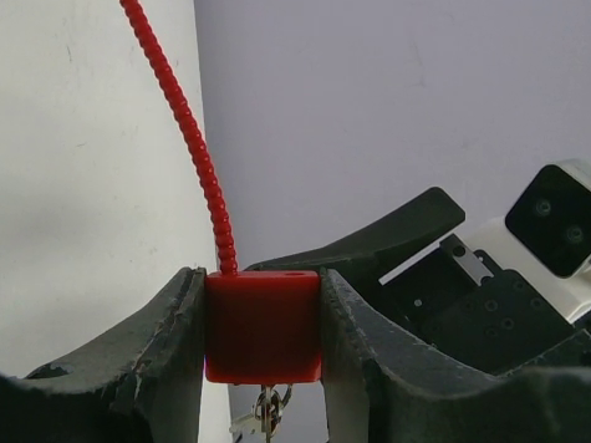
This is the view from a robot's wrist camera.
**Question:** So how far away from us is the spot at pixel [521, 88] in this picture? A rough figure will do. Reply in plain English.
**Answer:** Estimated at 623 millimeters.

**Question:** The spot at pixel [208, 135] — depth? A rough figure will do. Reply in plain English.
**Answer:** Looks like 686 millimeters.

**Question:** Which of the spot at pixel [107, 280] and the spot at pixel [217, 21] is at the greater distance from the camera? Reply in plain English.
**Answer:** The farther one is the spot at pixel [217, 21].

